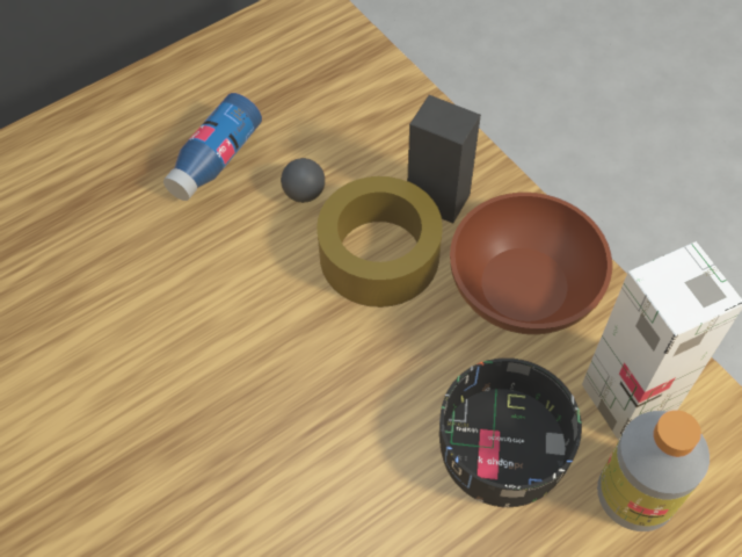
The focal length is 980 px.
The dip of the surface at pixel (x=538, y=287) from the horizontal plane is 0°.
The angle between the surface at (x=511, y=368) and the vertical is 1°.
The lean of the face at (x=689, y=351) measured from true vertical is 0°.
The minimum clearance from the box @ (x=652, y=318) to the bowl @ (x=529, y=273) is 3.7 centimetres.
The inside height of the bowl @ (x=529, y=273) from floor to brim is 4.5 centimetres.
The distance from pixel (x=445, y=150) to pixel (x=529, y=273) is 14.3 centimetres.
